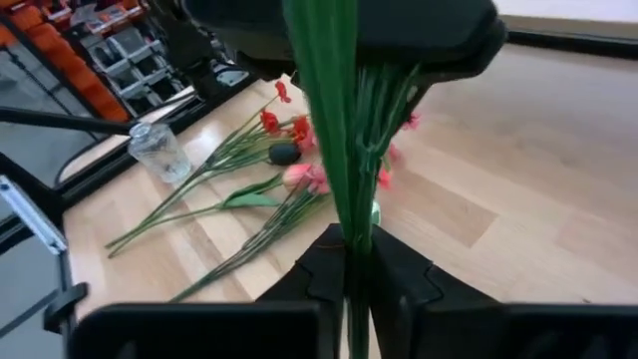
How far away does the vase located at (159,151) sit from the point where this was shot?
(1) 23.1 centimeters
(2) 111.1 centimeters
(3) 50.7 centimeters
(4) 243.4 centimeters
3
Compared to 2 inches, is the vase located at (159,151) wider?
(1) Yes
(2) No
1
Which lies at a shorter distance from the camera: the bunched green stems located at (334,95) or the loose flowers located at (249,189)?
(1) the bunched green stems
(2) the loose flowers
1
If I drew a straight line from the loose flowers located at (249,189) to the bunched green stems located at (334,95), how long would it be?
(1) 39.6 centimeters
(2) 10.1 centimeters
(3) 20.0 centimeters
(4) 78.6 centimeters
1
